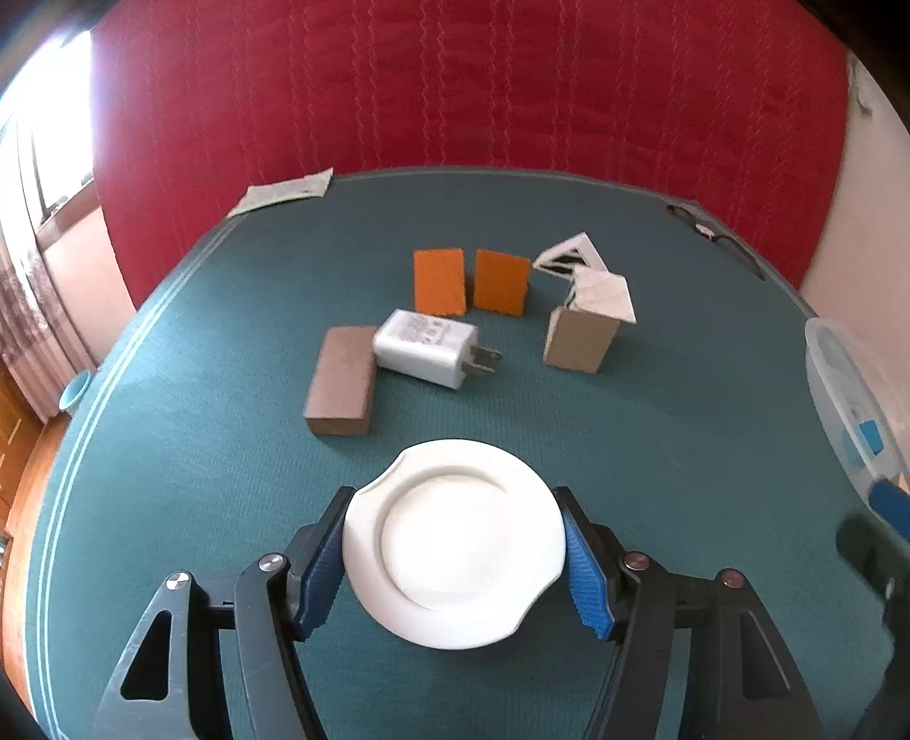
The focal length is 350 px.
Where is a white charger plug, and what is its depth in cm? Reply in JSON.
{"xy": [437, 350], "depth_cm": 15.2}
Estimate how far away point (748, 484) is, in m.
0.129
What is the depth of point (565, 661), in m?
0.091
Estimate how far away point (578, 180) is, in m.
0.422
